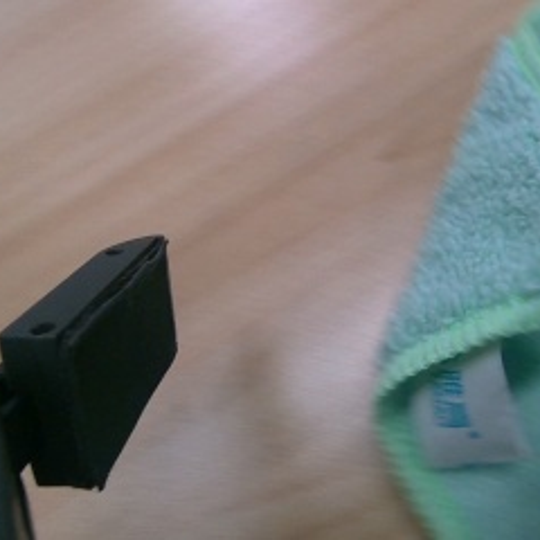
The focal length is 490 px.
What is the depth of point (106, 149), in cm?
15.5
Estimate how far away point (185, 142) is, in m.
0.152
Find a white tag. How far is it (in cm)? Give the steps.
Pixel: (462, 410)
Opposite edges: (417, 427), (511, 401)
Span in the image = sqrt((511 - 417)**2 + (427 - 401)**2) = 98 px
Real span ~ 1.8 cm
Depth = focal length * real span / span in the image = 490 * 1.8 / 98 = 9.0 cm
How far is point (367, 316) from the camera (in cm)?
12.3
